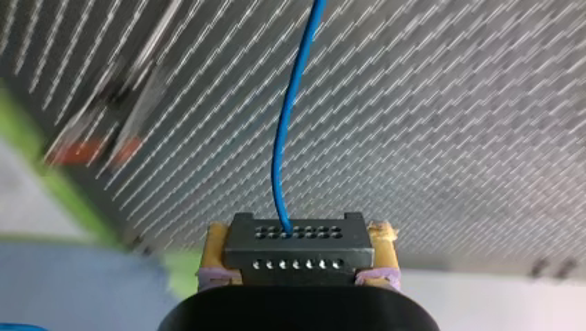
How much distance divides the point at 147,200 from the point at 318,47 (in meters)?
0.293

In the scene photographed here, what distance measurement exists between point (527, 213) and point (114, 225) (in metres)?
0.484

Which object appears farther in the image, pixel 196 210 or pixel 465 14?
pixel 196 210

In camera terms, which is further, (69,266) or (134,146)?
(69,266)

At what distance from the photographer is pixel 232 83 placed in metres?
0.333

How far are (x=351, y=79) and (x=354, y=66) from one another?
0.038 ft

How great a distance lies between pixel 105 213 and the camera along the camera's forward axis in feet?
1.701

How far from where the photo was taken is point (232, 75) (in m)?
0.326

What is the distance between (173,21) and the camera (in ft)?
0.944

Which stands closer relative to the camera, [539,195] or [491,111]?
[491,111]

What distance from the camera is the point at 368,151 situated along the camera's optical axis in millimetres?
375

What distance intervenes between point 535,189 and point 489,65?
0.175 m

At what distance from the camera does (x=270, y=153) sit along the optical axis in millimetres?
392

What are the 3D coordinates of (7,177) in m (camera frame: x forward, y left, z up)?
(0.478, 0.329, 0.000)

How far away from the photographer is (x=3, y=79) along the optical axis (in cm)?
35.7

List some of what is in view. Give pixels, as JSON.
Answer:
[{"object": "black rectangular connector", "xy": [297, 253]}]

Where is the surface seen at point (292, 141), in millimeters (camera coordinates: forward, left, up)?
(376, 2, 33)

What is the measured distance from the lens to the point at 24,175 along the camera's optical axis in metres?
0.473
